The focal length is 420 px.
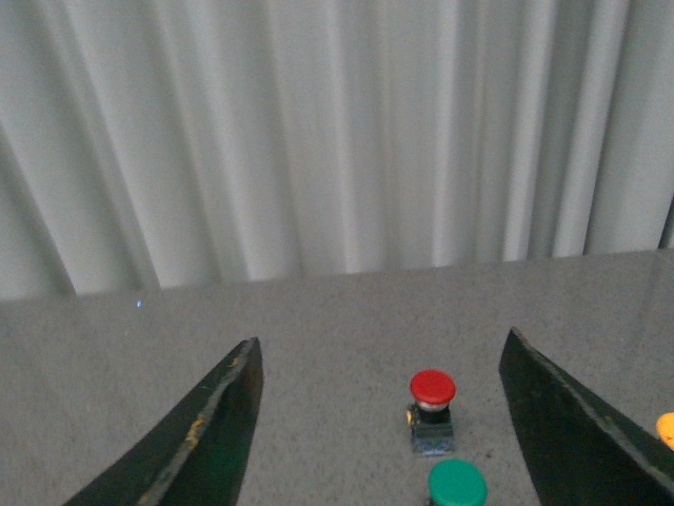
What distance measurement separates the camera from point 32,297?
2.346 feet

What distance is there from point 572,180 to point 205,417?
67.5 cm

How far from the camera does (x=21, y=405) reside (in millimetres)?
487

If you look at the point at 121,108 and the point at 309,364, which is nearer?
the point at 309,364

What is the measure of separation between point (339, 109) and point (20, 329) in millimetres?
577

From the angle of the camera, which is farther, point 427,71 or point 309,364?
point 427,71

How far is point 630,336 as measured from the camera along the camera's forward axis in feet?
1.582

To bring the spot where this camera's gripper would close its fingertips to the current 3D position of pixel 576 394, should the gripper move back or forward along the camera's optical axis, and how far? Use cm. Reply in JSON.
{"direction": "back", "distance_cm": 2.4}

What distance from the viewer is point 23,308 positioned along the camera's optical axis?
689mm

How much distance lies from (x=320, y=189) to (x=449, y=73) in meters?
0.239

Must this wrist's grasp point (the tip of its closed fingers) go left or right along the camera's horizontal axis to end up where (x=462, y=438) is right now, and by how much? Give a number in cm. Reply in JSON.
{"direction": "right", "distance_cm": 10.8}

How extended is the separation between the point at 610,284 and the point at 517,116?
0.265 metres

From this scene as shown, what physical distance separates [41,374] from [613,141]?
0.843 metres

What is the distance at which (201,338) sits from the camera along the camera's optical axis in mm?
566

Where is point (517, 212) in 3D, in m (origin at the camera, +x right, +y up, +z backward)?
(0.275, 0.071, -0.636)

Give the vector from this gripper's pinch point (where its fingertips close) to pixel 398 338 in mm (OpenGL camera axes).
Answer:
(68, -77, -421)

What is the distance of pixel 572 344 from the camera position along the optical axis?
482 mm

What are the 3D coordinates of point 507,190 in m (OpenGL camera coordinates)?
(0.258, 0.105, -0.634)

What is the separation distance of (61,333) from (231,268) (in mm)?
265

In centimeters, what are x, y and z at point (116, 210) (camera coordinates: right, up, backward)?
(-35.7, 8.0, -67.8)

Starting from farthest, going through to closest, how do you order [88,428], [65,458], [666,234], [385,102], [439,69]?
1. [666,234]
2. [385,102]
3. [439,69]
4. [88,428]
5. [65,458]

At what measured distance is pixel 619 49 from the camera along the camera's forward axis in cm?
53.5

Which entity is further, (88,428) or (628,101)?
(628,101)

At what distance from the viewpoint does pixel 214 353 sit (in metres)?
0.535

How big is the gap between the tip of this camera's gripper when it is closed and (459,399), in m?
0.368

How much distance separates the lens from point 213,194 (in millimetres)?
654

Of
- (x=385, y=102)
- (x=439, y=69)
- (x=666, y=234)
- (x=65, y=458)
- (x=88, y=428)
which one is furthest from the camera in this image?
(x=666, y=234)
